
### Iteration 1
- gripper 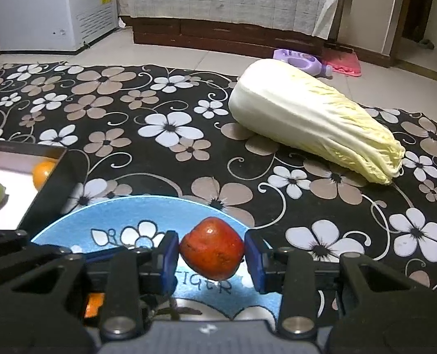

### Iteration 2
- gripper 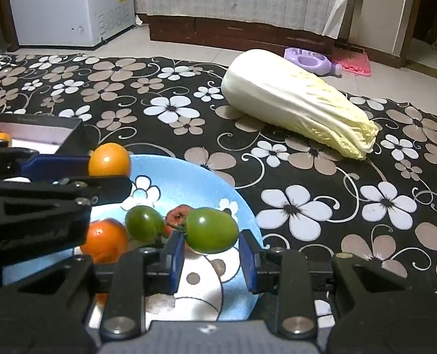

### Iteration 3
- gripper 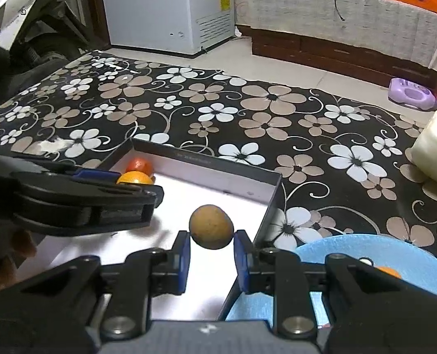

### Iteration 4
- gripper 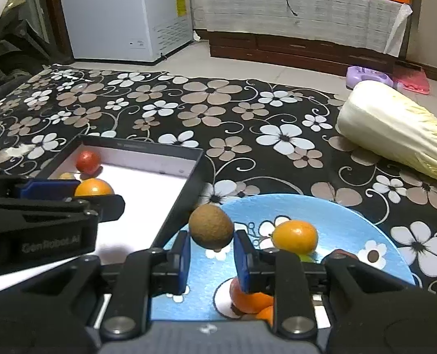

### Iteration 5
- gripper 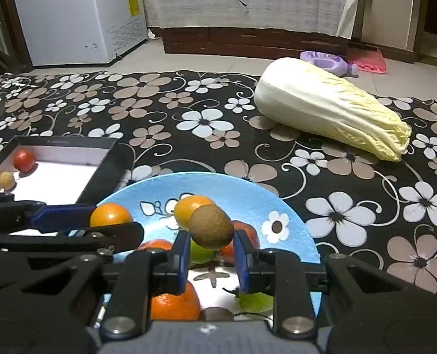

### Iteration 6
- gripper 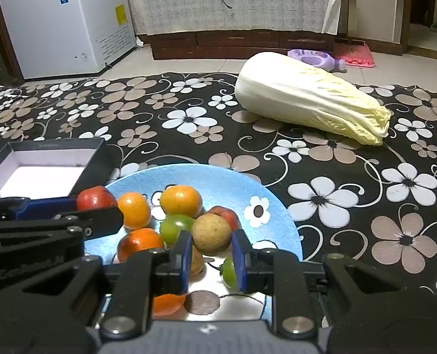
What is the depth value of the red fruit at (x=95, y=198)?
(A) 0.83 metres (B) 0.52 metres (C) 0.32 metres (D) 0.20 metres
(D)

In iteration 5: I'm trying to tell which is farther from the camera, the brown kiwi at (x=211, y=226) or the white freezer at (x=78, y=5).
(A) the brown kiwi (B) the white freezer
(B)

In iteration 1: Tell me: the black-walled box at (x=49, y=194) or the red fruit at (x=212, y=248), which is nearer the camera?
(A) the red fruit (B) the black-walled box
(A)

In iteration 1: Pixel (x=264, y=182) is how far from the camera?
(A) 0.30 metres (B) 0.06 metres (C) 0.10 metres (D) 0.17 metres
(A)

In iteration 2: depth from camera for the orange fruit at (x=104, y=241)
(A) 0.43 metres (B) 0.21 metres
(B)

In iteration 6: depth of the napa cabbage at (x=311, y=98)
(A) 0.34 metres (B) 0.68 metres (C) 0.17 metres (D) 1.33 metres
(A)

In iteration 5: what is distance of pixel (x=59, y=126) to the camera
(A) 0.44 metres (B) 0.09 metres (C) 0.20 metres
(A)

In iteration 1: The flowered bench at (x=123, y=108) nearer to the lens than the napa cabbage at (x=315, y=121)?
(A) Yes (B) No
(B)

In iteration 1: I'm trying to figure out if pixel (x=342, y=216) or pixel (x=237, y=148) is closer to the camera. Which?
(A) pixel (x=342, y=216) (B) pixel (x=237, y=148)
(A)

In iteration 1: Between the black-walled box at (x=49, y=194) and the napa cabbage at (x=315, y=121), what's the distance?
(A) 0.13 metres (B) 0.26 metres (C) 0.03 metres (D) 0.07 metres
(B)

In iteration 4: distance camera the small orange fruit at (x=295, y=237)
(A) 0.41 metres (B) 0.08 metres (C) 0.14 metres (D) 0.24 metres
(D)

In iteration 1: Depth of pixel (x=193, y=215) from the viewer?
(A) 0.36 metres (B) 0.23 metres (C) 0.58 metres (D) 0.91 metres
(B)

